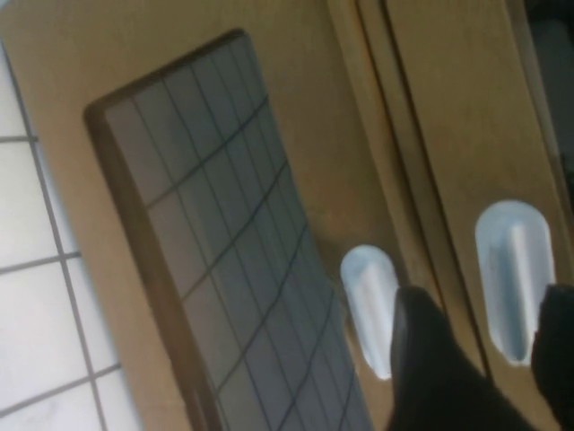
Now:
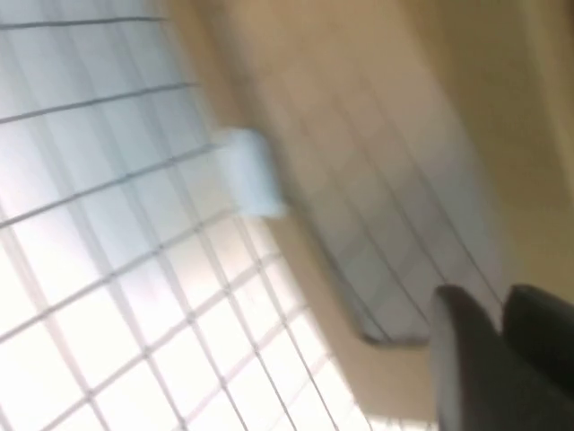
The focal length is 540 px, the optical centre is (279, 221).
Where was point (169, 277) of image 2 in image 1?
out of view
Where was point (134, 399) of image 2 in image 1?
out of view
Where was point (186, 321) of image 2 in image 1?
out of view
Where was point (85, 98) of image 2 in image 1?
out of view
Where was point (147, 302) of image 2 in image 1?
out of view
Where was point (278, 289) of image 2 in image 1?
out of view
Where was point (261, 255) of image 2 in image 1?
out of view
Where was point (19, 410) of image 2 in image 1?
out of view
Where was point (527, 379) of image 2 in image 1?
on the gripper
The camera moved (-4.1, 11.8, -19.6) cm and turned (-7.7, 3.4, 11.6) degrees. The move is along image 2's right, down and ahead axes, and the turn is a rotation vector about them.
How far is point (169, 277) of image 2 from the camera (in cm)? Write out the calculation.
Match in image 1: out of view, so can't triangulate
Estimated depth: about 34.1 cm
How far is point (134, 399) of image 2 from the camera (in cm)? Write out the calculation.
Match in image 1: out of view, so can't triangulate
Estimated depth: about 30.1 cm
